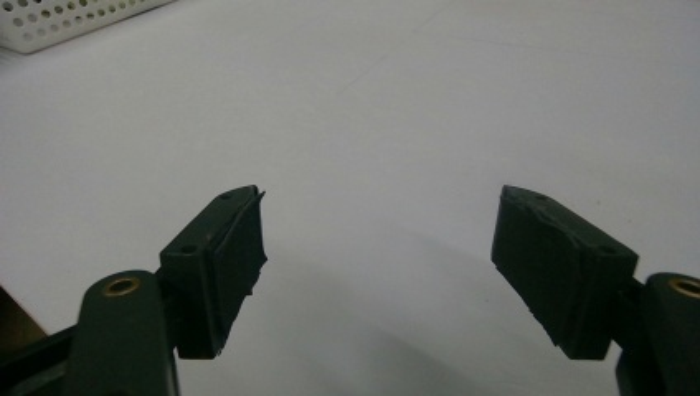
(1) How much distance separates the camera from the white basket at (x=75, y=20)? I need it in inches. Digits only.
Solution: 15.9
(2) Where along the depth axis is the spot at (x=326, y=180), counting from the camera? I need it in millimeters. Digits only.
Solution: 196
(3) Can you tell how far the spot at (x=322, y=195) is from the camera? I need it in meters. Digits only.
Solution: 0.187
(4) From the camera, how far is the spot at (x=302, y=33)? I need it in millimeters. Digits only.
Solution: 366
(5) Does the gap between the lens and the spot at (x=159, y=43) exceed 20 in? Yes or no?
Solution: No.
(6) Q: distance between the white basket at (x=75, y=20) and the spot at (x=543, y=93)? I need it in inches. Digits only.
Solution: 19.2
